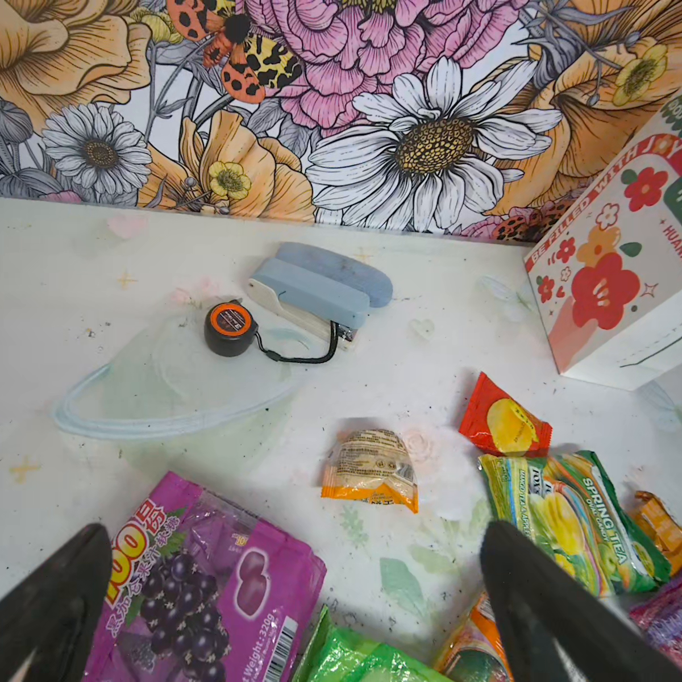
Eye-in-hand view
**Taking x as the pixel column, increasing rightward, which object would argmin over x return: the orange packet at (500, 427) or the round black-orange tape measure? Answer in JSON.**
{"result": "the round black-orange tape measure"}

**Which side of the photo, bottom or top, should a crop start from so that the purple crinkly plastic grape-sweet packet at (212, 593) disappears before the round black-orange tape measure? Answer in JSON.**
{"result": "bottom"}

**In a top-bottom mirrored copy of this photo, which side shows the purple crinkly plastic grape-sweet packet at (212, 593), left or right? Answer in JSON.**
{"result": "left"}

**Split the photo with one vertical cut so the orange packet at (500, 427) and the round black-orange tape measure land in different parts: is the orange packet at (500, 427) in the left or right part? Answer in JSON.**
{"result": "right"}

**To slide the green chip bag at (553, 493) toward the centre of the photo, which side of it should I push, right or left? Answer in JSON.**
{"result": "right"}

